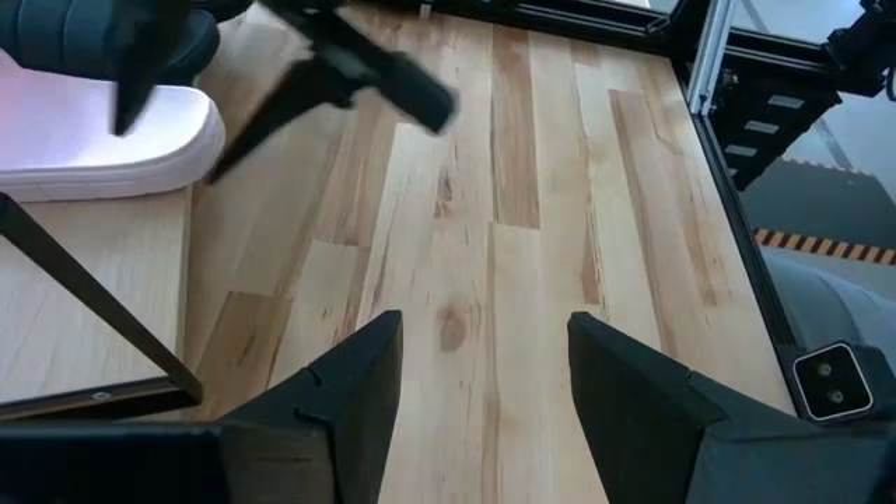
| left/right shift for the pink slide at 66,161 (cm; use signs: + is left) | 23 |
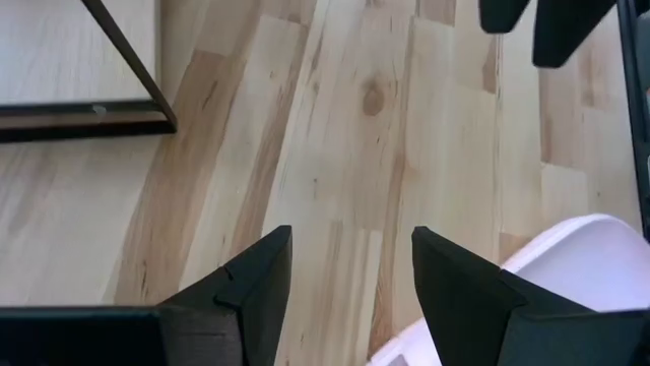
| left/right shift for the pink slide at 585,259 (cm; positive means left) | -19 |
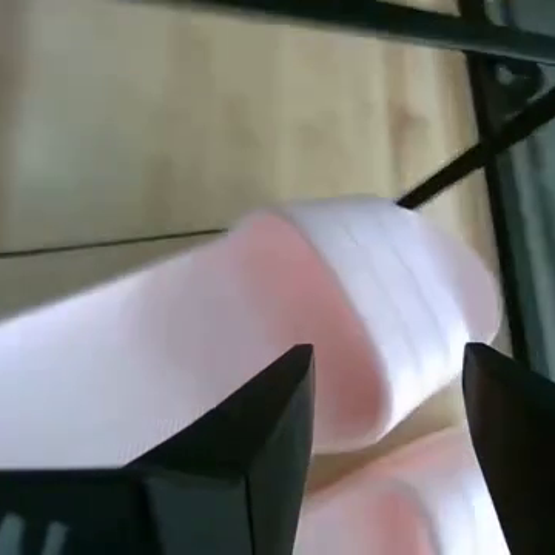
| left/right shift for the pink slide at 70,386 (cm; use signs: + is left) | 9 |
